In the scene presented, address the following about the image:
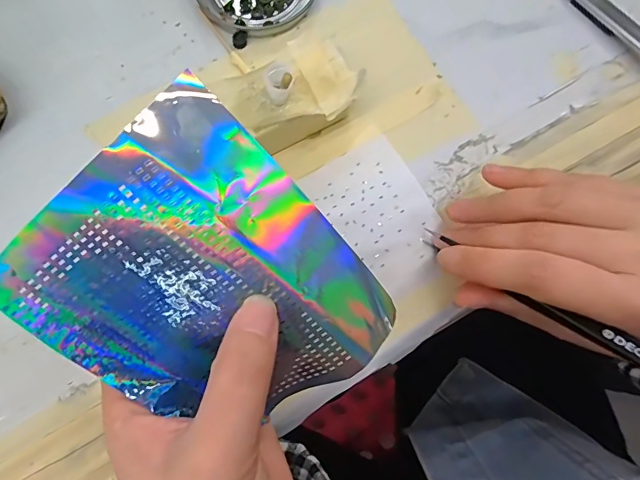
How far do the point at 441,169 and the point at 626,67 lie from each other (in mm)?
130

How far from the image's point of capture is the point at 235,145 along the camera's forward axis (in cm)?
14.6

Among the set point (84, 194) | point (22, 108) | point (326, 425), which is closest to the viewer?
point (84, 194)

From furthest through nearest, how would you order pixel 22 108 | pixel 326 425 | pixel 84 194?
pixel 326 425 → pixel 22 108 → pixel 84 194

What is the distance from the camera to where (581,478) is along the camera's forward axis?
25.2cm

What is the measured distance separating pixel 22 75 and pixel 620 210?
32.2 cm

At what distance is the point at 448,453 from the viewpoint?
0.30 meters

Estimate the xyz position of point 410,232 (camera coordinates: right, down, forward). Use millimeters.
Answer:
(48, -4, 244)

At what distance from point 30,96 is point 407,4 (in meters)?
0.24

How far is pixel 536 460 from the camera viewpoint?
0.912 feet

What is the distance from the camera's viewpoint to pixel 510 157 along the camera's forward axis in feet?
0.85

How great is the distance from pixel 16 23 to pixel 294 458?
11.91 inches

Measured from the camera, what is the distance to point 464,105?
0.871 feet

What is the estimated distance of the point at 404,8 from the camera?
0.28 m

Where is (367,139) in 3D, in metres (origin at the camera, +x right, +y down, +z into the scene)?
(0.026, -0.058, 0.253)

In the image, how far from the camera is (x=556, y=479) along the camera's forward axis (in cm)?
26.0

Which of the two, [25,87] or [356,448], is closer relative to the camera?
[25,87]

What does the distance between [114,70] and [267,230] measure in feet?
0.58

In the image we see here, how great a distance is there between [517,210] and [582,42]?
0.14 m

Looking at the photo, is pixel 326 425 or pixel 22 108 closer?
pixel 22 108

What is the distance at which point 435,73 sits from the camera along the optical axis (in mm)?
268

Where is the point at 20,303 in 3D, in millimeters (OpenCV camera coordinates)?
(-104, 22, 136)

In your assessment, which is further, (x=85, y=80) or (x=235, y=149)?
(x=85, y=80)
